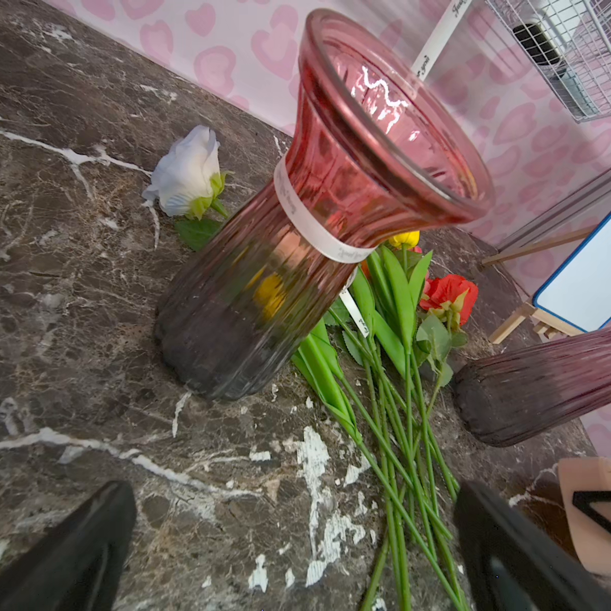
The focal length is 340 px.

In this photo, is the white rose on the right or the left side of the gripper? left
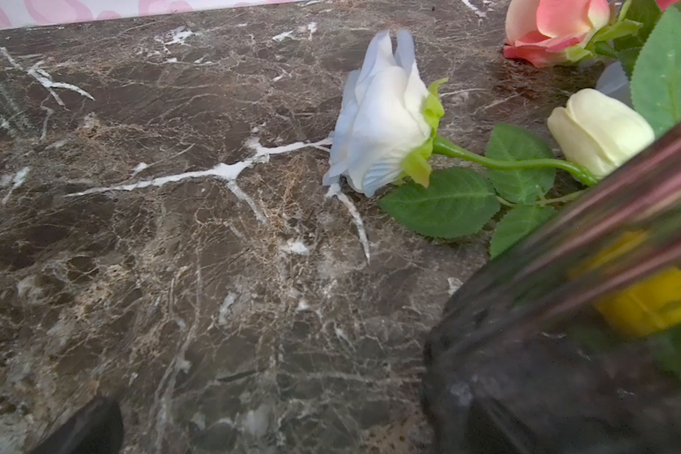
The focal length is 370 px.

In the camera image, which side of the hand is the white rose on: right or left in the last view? right
